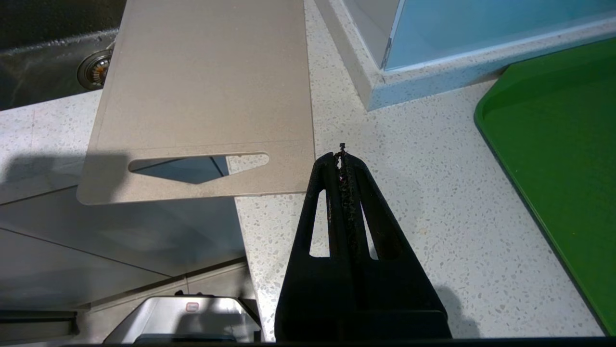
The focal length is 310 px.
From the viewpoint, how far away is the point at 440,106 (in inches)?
15.42

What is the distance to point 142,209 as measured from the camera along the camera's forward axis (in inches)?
20.13

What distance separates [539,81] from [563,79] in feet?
0.131

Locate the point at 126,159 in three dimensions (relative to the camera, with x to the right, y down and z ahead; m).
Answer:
(-0.211, -0.019, 0.358)

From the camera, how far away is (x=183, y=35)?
0.433 meters

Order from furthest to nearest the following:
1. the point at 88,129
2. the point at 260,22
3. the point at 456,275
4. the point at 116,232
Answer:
the point at 116,232
the point at 260,22
the point at 88,129
the point at 456,275

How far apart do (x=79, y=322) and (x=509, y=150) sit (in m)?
1.449

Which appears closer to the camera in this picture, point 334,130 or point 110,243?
point 334,130

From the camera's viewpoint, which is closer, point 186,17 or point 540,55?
point 540,55

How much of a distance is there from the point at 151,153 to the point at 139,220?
245 millimetres

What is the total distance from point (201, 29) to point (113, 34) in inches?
18.23

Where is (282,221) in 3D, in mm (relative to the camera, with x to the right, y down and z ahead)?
(-28, 48, 329)

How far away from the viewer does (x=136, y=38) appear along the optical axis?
43.1 cm

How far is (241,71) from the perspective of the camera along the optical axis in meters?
0.409

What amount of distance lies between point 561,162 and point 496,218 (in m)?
0.115

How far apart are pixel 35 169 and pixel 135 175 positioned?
120 mm

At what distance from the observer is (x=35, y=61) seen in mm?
726

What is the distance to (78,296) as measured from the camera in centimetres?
95.8

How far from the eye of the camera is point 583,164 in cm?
36.1

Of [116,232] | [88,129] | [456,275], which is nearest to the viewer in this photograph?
[456,275]

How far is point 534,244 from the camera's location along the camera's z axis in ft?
1.069

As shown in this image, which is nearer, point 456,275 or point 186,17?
point 456,275

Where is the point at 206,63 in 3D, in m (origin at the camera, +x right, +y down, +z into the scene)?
(-0.138, -0.150, 0.414)
